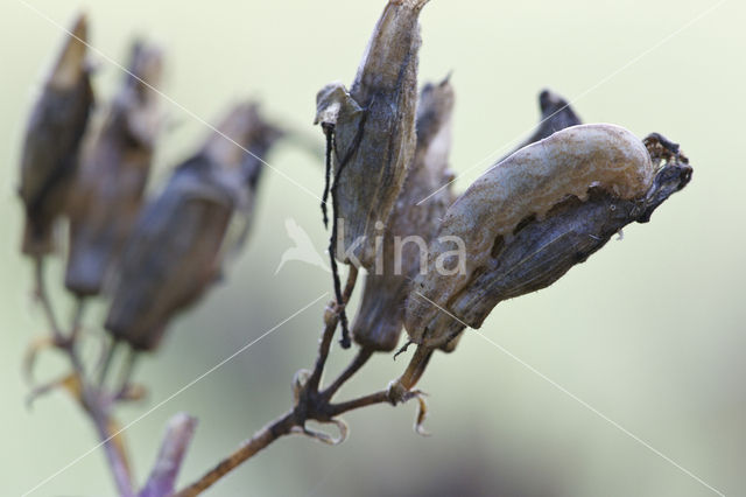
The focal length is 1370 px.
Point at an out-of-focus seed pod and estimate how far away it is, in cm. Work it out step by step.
Location: (408, 224)
Edges: (373, 348), (450, 84)
Span in the image = √((450 - 373)² + (348 - 84)²) = 275 px
True span ≈ 2.0 cm
Depth = focal length · true span / span in the image = 1370 · 2.0 / 275 = 10.0 cm
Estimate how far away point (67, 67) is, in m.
0.13
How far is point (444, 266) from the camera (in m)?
0.09
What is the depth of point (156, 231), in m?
0.13
